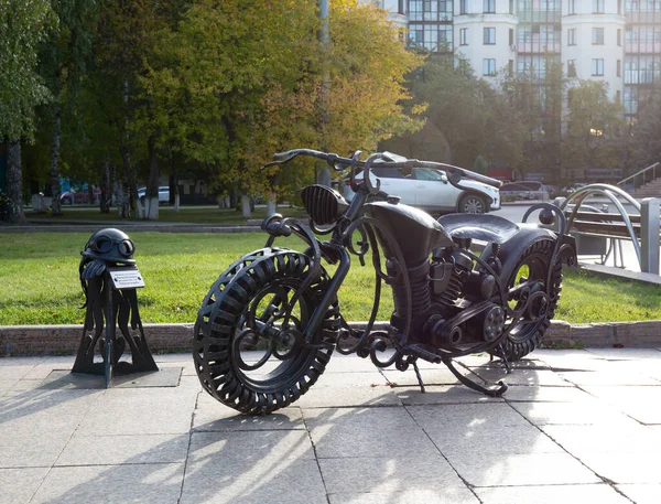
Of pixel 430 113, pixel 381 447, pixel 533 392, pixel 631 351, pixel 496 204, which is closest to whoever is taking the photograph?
pixel 381 447

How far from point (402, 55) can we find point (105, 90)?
1062 centimetres

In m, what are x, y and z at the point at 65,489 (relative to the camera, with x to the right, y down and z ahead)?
(-1.14, 1.02, 4.03)

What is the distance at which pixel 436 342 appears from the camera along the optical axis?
5555 mm

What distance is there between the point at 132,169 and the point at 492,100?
3299 centimetres

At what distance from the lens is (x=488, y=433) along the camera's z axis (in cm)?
488

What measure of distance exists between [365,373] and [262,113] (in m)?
23.3

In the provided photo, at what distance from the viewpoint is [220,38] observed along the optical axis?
28922 millimetres

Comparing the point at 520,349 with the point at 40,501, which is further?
the point at 520,349

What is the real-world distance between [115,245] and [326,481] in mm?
2773

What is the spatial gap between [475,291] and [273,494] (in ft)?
7.85

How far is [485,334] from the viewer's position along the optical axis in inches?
225

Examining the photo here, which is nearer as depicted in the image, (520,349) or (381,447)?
(381,447)

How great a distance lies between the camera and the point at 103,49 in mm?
30641

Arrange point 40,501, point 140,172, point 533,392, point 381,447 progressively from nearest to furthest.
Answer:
point 40,501, point 381,447, point 533,392, point 140,172

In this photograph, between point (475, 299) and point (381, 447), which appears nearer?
point (381, 447)

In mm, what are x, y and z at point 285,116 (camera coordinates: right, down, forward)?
(-1268, -3851, 26734)

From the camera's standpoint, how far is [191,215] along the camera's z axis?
123 feet

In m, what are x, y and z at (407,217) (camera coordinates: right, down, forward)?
(0.44, -0.20, 5.45)

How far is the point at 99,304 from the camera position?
6207 millimetres

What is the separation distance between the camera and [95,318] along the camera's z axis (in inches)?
245

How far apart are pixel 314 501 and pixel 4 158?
3127 cm

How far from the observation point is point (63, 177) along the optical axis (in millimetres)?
50156
